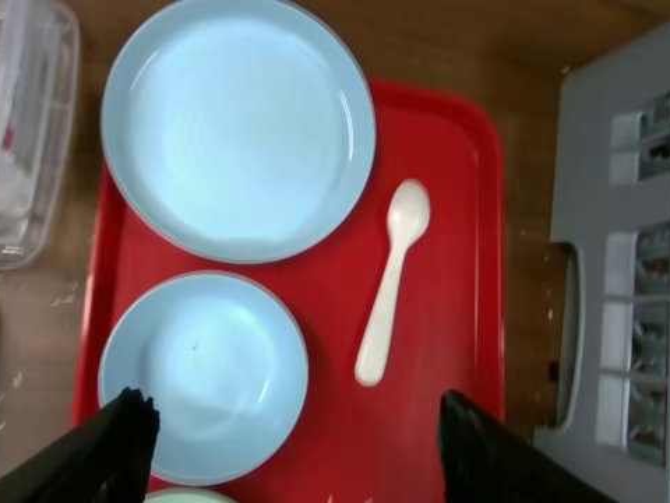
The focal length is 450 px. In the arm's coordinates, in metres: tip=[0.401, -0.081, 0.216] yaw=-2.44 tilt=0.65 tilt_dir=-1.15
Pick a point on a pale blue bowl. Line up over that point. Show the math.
Pale blue bowl: at (203, 377)
Going straight down, the gripper lands at: (227, 353)
Gap right in the picture ≈ -0.016 m
Gap up in the picture ≈ -0.016 m
Picture right, in the arm's axes = (cos(yaw), sin(yaw)) = (cos(-2.44), sin(-2.44)) = (-0.764, -0.645)
Picture up, in the arm's axes = (-sin(yaw), cos(yaw)) = (0.645, -0.764)
Move = gap right × picture right + gap up × picture up = -0.016 × (-0.764, -0.645) + (-0.016) × (0.645, -0.764) = (0.002, 0.023) m
Goal = tip + move = (0.401, -0.081) + (0.002, 0.023) = (0.403, -0.058) m
Distance to move = √(0.002² + 0.023²) = 0.023 m
Lined up before the move (within 0.02 m)? 0.023 ≥ 0.02, so no
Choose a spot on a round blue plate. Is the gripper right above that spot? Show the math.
Round blue plate: at (237, 126)
Going straight down, the gripper lands at: (227, 353)
Gap right in the picture ≈ 0.001 m
Gap up in the picture ≈ 0.161 m
Picture right, in the arm's axes = (cos(yaw), sin(yaw)) = (cos(-2.44), sin(-2.44)) = (-0.764, -0.645)
Picture up, in the arm's axes = (-sin(yaw), cos(yaw)) = (0.645, -0.764)
Move = gap right × picture right + gap up × picture up = 0.001 × (-0.764, -0.645) + 0.161 × (0.645, -0.764) = (0.103, -0.124) m
Goal = tip + move = (0.401, -0.081) + (0.103, -0.124) = (0.504, -0.205) m
Distance to move = √(0.103² + (-0.124)²) = 0.161 m
Lined up (within 0.02 m)? 0.161 ≥ 0.02, so no
